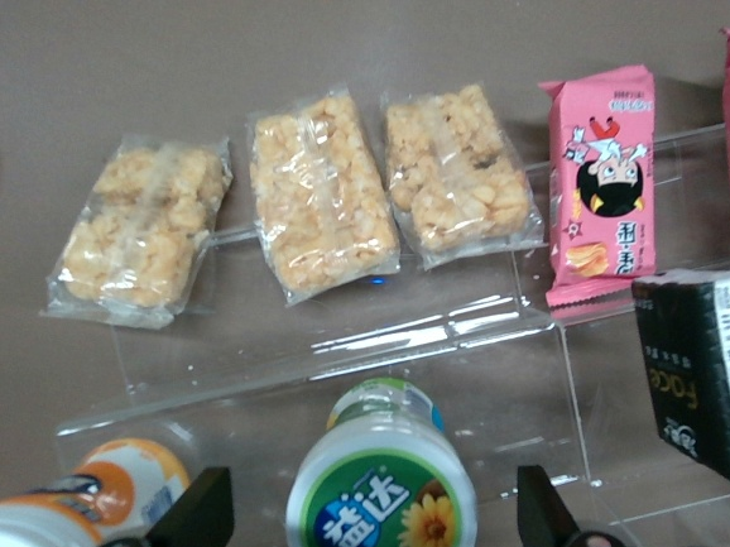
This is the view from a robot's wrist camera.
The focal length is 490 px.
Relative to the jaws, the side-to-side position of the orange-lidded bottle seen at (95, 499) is 9.7 centimetres left.
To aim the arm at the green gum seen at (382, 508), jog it 0.2 centimetres right and 0.2 centimetres down.
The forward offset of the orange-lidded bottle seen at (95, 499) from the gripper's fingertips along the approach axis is 0.6 centimetres.
